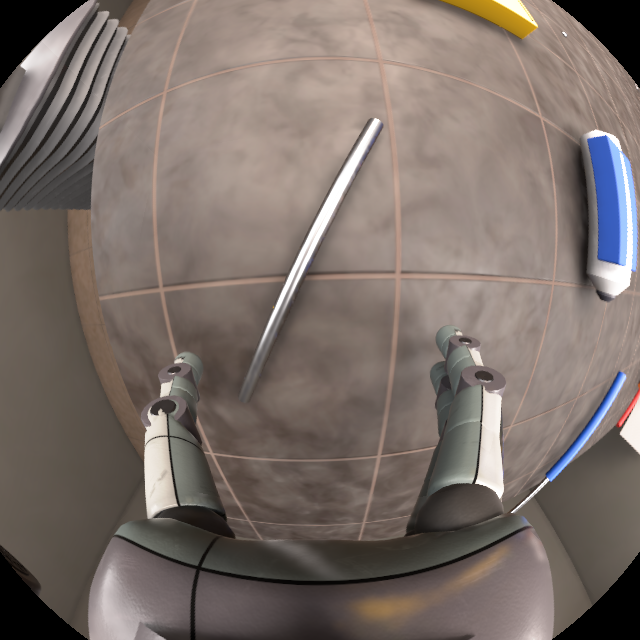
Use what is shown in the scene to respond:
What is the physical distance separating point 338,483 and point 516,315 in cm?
22.8

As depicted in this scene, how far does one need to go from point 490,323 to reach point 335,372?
4.89 inches

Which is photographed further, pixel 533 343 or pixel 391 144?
pixel 533 343

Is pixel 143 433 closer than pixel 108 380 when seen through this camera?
No

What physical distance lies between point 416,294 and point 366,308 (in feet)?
0.112

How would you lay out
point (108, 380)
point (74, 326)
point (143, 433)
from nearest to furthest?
1. point (74, 326)
2. point (108, 380)
3. point (143, 433)

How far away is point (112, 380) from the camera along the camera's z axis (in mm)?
1085

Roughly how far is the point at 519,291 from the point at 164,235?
26.5 centimetres

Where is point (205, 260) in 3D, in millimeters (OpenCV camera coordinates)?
(-73, -38, 136)

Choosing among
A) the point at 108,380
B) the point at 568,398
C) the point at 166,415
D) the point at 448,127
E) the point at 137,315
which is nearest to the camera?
the point at 166,415

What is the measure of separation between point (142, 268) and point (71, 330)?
5.159ft

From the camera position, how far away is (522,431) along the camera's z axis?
193mm

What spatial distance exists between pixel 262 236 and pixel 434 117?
0.142m

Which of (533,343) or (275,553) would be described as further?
(533,343)

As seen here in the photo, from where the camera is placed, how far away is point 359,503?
0.716 feet

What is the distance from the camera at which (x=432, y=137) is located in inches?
4.33

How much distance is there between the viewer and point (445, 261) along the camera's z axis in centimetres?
13.6

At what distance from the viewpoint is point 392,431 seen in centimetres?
17.9

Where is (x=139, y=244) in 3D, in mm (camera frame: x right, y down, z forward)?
(-130, -54, 131)

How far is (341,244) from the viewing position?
134 millimetres

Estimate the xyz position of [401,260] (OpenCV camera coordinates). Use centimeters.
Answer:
(5.0, -3.6, 13.7)

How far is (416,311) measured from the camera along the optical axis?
0.147m

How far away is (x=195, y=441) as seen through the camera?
0.064 meters
